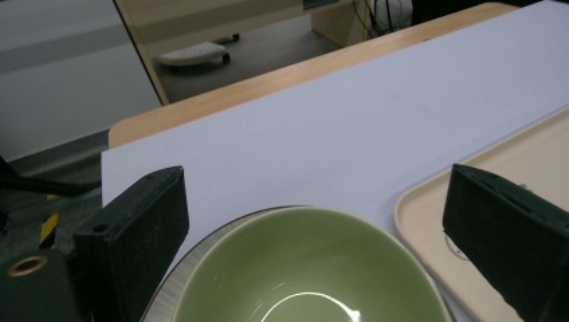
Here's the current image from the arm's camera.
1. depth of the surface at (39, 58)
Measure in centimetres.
101
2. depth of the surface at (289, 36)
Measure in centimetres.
190
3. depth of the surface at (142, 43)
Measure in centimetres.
115
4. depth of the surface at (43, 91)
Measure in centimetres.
108
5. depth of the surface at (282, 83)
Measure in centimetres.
44
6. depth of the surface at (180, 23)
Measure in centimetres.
117
